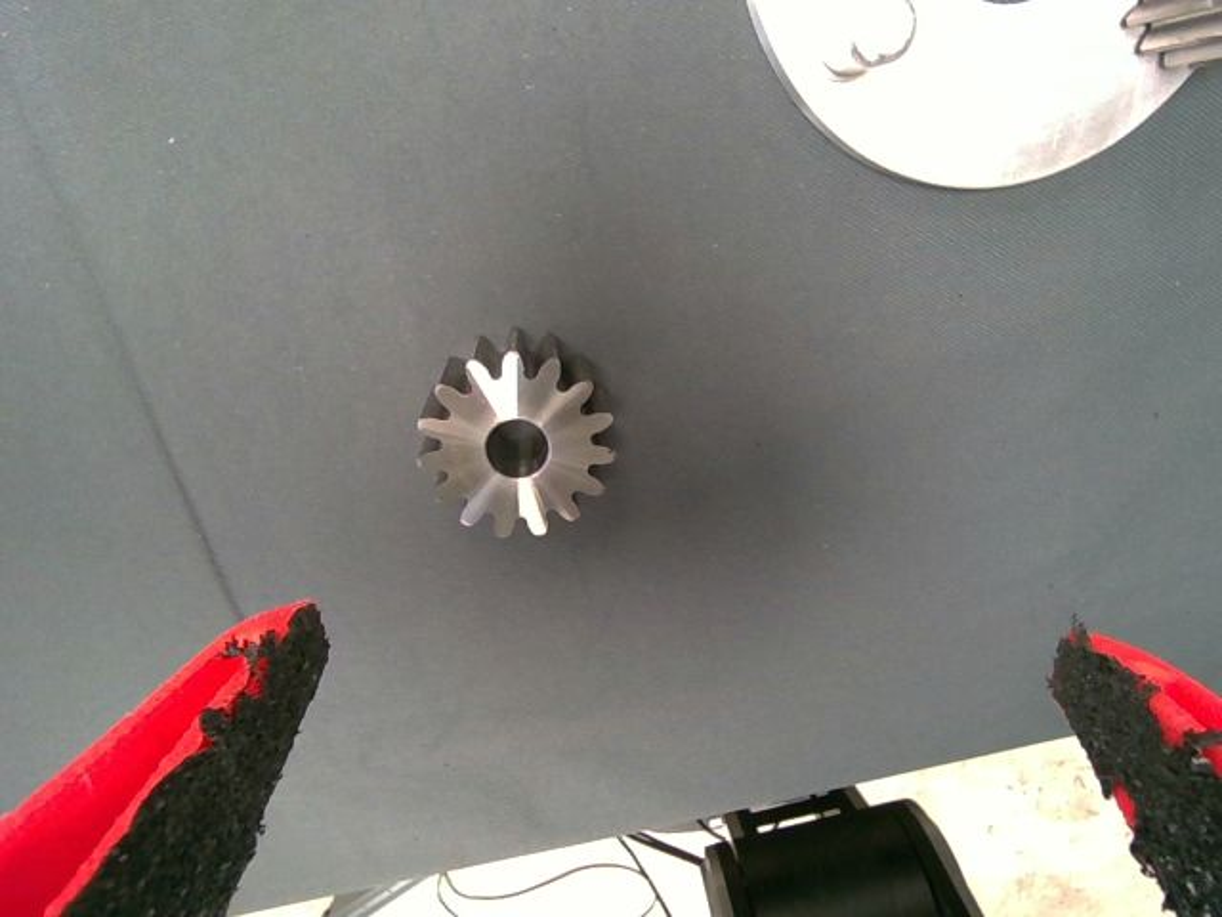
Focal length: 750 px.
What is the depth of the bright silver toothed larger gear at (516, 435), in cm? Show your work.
Actual size: about 5.2 cm
Opposite edges: (462, 361), (576, 517)
Size in pixels = sqrt((576 - 462)^2 + (517 - 361)^2) = 193 px
Depth = focal length * actual size / size in pixels = 750 * 5.2 / 193 = 20.2 cm
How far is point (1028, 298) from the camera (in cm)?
23.2
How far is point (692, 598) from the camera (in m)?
0.258
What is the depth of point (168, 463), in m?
0.219
